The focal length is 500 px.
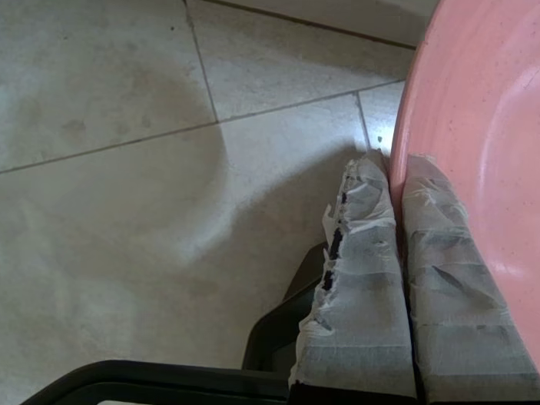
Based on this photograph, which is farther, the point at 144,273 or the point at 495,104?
the point at 144,273

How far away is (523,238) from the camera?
153 mm

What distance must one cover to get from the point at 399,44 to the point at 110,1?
1.153 ft

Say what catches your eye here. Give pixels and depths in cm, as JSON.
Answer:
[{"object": "pale tiled floor", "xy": [51, 148], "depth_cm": 63.4}]

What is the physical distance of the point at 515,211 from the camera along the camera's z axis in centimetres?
15.1

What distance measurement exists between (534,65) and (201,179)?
53.1 cm

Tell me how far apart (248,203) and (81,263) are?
21.3 centimetres

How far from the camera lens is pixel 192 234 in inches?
25.82

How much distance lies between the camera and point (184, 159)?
2.114 ft

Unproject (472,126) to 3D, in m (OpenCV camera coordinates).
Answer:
(0.060, -0.023, 0.142)

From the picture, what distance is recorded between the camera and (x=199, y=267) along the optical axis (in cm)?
66.2

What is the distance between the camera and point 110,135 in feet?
2.085

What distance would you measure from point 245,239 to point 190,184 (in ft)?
0.320

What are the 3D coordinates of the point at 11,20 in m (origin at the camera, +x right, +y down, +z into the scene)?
(-0.287, -0.206, 0.615)

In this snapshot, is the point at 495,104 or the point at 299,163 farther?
the point at 299,163

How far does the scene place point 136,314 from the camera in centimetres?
66.3

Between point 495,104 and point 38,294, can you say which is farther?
point 38,294

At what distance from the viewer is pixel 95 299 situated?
658mm
